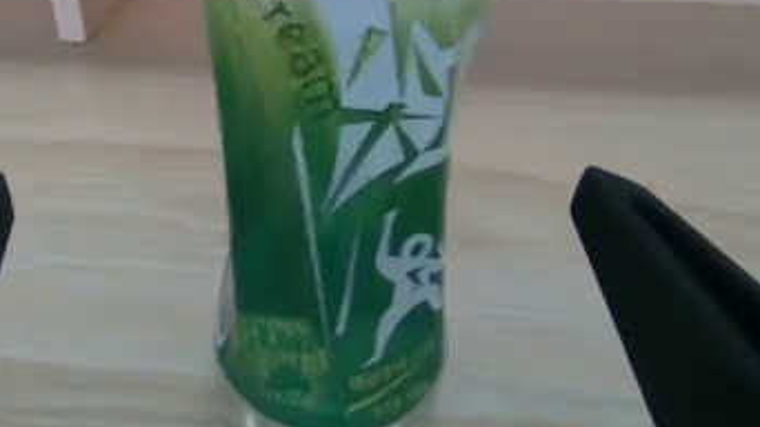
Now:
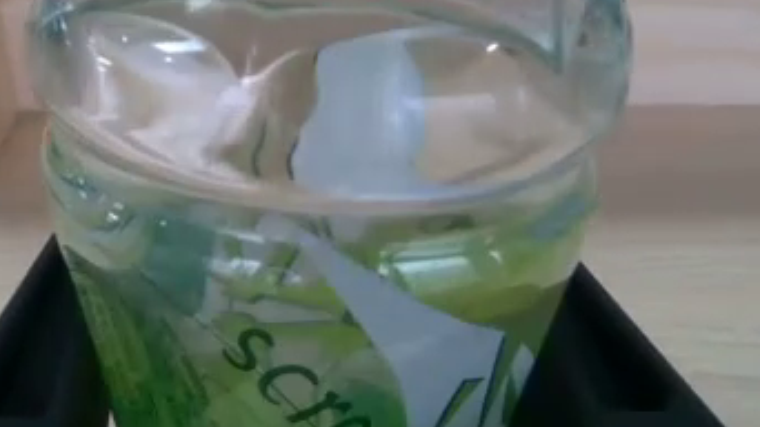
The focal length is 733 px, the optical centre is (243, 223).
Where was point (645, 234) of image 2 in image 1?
[693, 103]
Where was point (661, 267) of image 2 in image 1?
[699, 129]
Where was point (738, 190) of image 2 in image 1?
out of view
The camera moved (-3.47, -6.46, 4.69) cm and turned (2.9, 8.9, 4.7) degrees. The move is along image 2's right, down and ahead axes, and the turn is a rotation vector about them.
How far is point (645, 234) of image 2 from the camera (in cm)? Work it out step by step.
Match in image 1: (693, 103)
Lens distortion: small
With the camera's turn undone = (693, 103) rotated by (-2.9, -8.9, -4.7) degrees = (538, 119)
Shift in y = 119 − 234 = -115 px
Pixels from centre = 119 − 223 = -104 px
Depth = (focal length × move down − pixels from centre × move ahead) / shift = (733 × (-6.46) − (-104) × 4.69) / (-115) = (-4735.18 − (-487.76)) / (-115) = -4247.42 / (-115) = 36.9 cm
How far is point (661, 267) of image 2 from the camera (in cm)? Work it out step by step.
Match in image 1: (699, 129)
Lens distortion: small
With the camera's turn undone = (699, 129) rotated by (-2.9, -8.9, -4.7) degrees = (545, 143)
Shift in y = 143 − 267 = -124 px
Pixels from centre = 143 − 223 = -80 px
Depth = (focal length × move down − pixels from centre × move ahead) / shift = (733 × (-6.46) − (-80) × 4.69) / (-124) = (-4735.18 − (-375.2)) / (-124) = -4359.98 / (-124) = 35.2 cm
